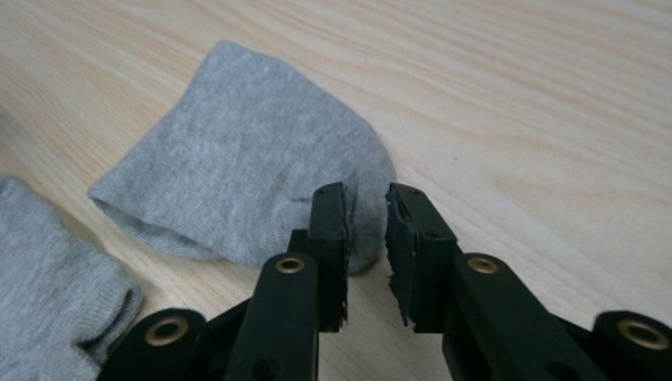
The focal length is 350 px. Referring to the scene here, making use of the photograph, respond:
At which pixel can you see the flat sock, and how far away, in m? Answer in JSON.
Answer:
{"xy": [49, 278], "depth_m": 0.120}

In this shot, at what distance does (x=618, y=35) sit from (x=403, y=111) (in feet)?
0.351

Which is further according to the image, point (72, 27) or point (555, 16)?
point (72, 27)

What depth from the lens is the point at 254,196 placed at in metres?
0.115

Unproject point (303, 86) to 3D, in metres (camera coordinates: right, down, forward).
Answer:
(-0.011, -0.036, 0.118)

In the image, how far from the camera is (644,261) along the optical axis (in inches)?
4.35

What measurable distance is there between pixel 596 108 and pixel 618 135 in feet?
0.046

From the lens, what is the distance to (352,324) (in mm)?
109

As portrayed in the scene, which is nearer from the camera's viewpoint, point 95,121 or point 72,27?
point 95,121

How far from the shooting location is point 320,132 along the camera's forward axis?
0.329 ft

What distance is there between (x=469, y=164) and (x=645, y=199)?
60 millimetres

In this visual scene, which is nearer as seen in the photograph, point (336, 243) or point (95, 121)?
point (336, 243)

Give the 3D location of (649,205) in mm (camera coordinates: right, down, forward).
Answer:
(109, 5, 119)

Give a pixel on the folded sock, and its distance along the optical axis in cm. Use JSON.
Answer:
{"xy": [240, 167], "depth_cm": 12.0}

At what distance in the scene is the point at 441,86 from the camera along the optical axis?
151 millimetres

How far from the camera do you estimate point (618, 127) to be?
0.439 feet

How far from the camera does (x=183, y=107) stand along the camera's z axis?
130mm

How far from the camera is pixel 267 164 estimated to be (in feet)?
0.380

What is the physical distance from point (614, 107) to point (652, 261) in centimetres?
6.4
